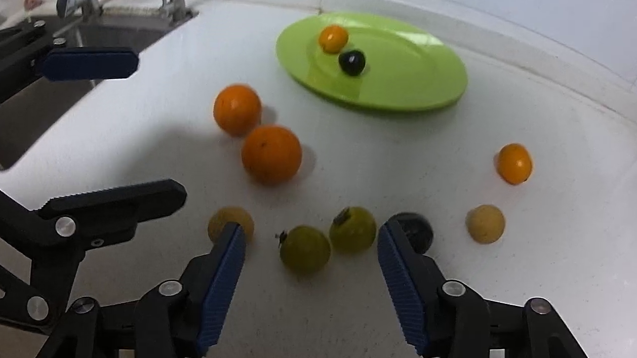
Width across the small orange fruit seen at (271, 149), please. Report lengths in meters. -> I'd estimate 0.040 meters.
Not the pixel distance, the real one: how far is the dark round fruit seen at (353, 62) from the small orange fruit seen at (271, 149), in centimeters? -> About 15.1 centimeters, straight-line.
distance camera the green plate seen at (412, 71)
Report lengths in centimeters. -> 33.3 centimeters.
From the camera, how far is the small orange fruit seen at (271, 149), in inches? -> 7.8 inches or so.
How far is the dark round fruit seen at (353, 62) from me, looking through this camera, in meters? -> Close to 0.304 meters.
